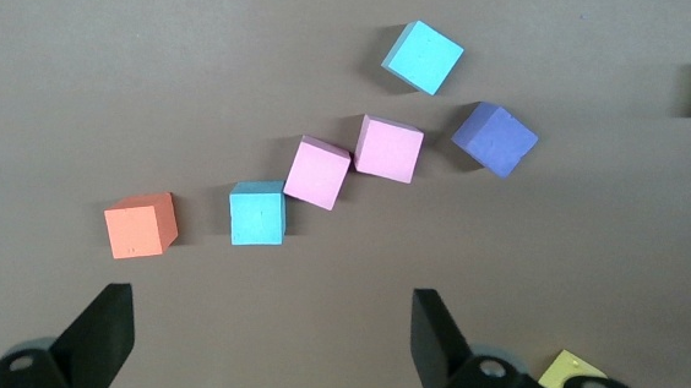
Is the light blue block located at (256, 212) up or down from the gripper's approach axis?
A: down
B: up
A: down
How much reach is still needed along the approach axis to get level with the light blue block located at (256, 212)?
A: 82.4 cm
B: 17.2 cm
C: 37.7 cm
C: 37.7 cm
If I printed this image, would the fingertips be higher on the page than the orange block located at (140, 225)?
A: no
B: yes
A: no
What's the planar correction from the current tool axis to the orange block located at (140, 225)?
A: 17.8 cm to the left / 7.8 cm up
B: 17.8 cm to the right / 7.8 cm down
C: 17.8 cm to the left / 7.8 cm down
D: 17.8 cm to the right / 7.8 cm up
C: 17.8 cm to the left / 7.8 cm down
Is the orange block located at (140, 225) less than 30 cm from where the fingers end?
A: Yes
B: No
B: No
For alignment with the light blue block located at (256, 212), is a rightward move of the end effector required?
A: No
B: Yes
A: No
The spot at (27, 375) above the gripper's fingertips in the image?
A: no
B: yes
A: no
